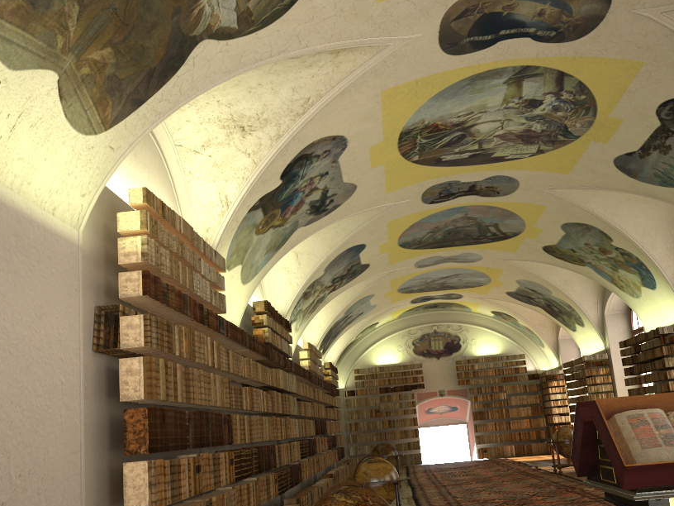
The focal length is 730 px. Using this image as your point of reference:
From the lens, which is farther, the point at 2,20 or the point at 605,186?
the point at 605,186

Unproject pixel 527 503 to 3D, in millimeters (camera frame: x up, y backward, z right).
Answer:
(-5373, -15501, 4081)

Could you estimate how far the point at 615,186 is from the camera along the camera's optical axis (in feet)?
54.9

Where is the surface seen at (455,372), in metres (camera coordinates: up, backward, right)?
(-6.00, -36.57, 5.95)

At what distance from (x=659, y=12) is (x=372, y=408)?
28501mm

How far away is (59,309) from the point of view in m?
7.09

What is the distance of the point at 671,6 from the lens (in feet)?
33.4

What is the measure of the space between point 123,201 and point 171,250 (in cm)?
97

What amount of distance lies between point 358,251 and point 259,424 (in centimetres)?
821

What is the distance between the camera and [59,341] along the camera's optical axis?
23.0ft

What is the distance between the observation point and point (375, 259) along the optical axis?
23.0 m

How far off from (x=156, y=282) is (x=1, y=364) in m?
2.64

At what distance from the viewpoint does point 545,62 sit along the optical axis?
39.5 ft

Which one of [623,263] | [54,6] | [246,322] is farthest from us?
[623,263]

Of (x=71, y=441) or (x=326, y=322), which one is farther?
(x=326, y=322)

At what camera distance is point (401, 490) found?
2166cm

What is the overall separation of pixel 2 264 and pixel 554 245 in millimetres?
18881

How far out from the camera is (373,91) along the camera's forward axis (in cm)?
1183

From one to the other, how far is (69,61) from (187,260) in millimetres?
3730

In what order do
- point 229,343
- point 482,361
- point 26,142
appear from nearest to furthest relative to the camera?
point 26,142
point 229,343
point 482,361

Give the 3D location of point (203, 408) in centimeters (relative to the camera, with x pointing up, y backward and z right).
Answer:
(-256, -1200, -219)

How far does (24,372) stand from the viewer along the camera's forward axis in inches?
248

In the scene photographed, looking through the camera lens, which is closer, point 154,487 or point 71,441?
point 71,441
